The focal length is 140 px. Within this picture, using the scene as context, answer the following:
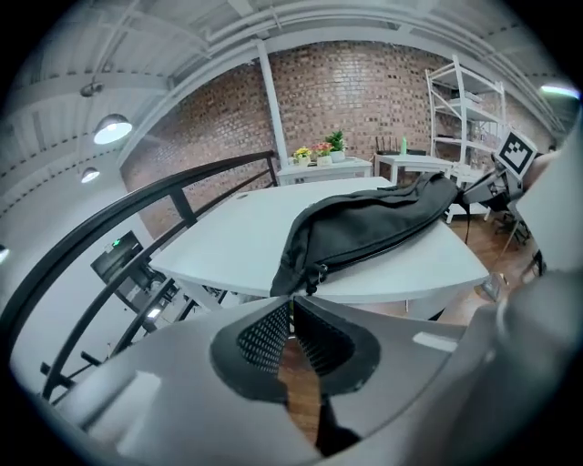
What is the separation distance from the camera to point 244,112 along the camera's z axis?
153.9cm

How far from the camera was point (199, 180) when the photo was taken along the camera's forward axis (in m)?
0.68

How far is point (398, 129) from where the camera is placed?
4.269ft

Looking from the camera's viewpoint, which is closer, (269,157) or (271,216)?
(271,216)

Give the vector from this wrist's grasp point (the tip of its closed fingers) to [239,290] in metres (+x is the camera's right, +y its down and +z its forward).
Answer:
(-0.108, 0.061, 0.122)

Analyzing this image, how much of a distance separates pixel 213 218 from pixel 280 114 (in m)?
1.81

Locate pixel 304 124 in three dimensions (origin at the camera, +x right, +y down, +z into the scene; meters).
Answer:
(0.153, -1.382, 1.543)

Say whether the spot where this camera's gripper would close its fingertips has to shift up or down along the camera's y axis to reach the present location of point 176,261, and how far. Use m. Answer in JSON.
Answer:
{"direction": "down", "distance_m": 0.039}

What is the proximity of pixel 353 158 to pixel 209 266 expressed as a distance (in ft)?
4.66

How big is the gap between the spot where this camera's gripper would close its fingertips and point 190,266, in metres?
0.32

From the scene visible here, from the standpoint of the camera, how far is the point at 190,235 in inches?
16.77

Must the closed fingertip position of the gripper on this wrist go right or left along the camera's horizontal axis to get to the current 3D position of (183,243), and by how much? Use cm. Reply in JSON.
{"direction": "left", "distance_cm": 37.6}

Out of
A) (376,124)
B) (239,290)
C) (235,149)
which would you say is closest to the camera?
(239,290)

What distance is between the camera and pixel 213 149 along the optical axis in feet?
6.25

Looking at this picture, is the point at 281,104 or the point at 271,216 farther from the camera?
the point at 281,104

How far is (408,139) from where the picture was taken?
1.33 metres

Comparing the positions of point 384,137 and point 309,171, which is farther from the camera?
point 384,137

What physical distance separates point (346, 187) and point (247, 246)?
0.44 metres

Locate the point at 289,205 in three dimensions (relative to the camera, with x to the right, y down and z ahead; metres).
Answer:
(-0.013, -0.084, 0.475)

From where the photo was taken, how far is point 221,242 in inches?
13.88

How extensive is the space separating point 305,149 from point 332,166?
15.87 inches

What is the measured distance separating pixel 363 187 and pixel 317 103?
1.68 meters

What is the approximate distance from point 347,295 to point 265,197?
520 mm

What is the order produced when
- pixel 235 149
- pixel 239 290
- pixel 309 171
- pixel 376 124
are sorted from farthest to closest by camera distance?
pixel 235 149 → pixel 376 124 → pixel 309 171 → pixel 239 290

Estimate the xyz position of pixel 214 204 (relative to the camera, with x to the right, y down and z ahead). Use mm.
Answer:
(-507, -160, 808)

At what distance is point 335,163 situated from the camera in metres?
1.10

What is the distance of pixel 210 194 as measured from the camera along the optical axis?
2.40m
